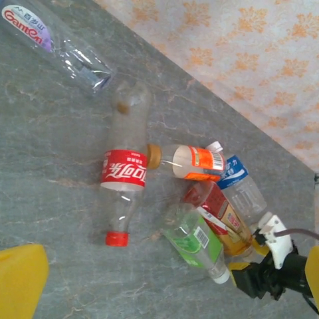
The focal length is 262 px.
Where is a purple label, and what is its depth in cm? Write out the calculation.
Position in the image: (47, 38)
Edge pixels: (24, 33), (37, 16)
Size in pixels = √((37 − 24)² + (33 − 16)²) = 21 px
Actual size ≈ 2.6 cm
Distance = focal length × actual size / size in pixels = 262 × 2.6 / 21 = 32.4 cm
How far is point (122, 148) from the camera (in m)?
0.36
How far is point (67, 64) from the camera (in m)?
0.35
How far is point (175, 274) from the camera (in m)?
0.43
